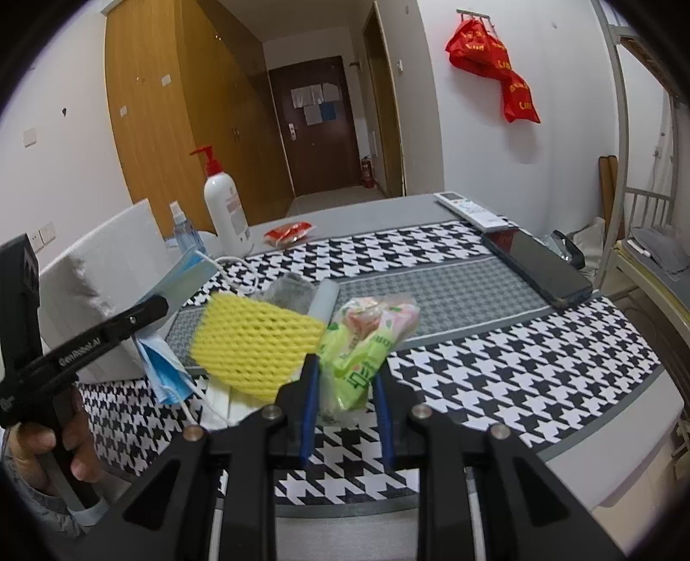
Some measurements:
In terms of depth, which comes first from the camera: the point at column 317, row 103 or the green tissue pack at column 367, row 345? -> green tissue pack at column 367, row 345
Let me know the depth of the point at column 251, row 443. [millimetres] Leave out the unit. -> 61
Depth ordering question: the point at column 280, row 153 in front of the point at column 381, row 93 relative to the camera? -> no
Can you tell how far the point at column 480, row 125 is from the camera? [millimetres] Leave out the unit. -> 1015
What distance is the point at column 422, row 439 from the camera at? [millimetres] Leave out the unit. -> 68
What's the distance to the point at column 534, row 219 from the camera position? [millimetres] Leave out the unit. -> 1313
